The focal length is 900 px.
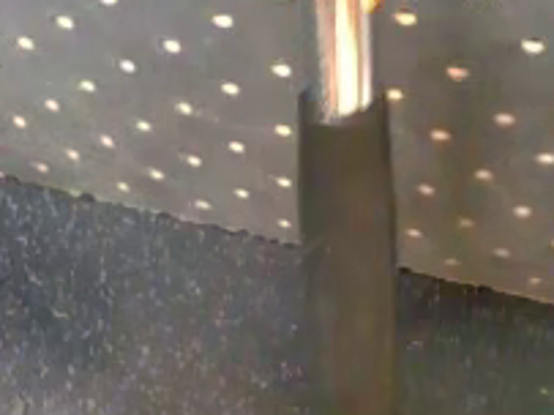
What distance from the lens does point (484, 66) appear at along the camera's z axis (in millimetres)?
182

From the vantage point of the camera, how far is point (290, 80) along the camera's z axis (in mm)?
206

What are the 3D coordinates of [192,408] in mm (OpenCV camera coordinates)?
(-24, 59, 264)

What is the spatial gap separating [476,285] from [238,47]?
0.12 metres

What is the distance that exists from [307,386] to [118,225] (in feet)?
0.26

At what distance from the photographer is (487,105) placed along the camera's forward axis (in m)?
0.19

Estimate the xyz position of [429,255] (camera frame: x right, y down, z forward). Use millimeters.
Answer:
(46, 14, 265)

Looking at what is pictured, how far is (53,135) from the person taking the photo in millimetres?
263

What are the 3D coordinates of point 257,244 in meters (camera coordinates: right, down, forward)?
(-0.005, 0.012, 0.284)

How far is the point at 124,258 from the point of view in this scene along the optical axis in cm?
28.5

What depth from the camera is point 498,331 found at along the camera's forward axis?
0.27m

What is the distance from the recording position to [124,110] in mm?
241

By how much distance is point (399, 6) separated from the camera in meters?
0.17

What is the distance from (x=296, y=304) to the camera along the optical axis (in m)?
0.28

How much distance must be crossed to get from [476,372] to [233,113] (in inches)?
4.24
